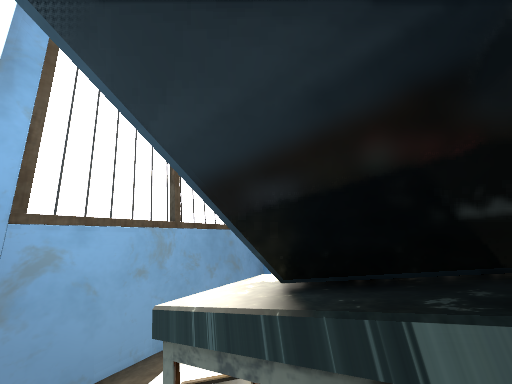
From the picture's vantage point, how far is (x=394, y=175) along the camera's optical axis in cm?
15.4

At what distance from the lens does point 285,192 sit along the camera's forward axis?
0.627ft

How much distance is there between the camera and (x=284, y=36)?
0.12 metres

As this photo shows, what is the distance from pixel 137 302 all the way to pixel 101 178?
0.80 m

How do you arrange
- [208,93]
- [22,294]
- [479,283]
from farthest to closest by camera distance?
[22,294], [479,283], [208,93]

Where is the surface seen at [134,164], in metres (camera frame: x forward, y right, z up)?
(1.452, -0.865, 0.196)

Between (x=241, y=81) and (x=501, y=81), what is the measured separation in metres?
0.14

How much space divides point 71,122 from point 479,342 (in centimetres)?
177.5

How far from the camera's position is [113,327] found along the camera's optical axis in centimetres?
108.6

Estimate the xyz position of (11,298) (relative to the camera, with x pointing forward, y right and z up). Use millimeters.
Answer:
(842, -1010, -440)

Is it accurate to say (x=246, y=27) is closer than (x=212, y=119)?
Yes

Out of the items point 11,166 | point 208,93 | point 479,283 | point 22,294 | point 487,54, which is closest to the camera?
point 487,54

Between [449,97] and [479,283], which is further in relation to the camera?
[479,283]

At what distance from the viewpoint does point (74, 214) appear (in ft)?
3.76

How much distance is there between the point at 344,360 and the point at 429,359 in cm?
5.2

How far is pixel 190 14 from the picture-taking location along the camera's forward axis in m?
0.12

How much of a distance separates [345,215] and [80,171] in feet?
5.06

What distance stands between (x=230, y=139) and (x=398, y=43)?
0.12 metres

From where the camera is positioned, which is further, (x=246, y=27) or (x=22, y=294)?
(x=22, y=294)

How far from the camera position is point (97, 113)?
134.0 cm

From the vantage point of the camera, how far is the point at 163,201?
161.8 centimetres

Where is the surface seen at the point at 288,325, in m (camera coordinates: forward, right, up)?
(0.176, 0.028, -0.115)

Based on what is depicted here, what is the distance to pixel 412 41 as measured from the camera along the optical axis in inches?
4.10
